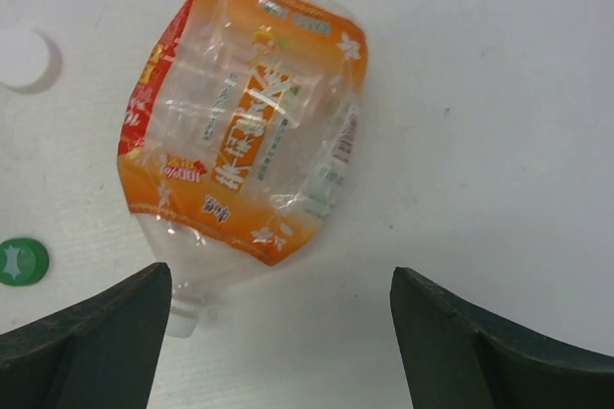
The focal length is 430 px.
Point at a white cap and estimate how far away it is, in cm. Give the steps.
Location: (18, 53)
Edges: (2, 83), (35, 32)
Apparent size = sqrt((35 - 2)**2 + (83 - 32)**2) = 61 px
Real size ~ 3.8 cm
Distance from the camera = focal length * real size / apparent size = 430 * 3.8 / 61 = 26.8 cm
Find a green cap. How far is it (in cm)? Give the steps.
Location: (21, 255)
Edges: (19, 238), (19, 285)
Apparent size = 285 - 238 = 47 px
Real size ~ 2.8 cm
Distance from the camera = focal length * real size / apparent size = 430 * 2.8 / 47 = 25.6 cm
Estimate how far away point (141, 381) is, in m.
0.120
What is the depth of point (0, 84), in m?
0.272
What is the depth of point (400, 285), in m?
0.138
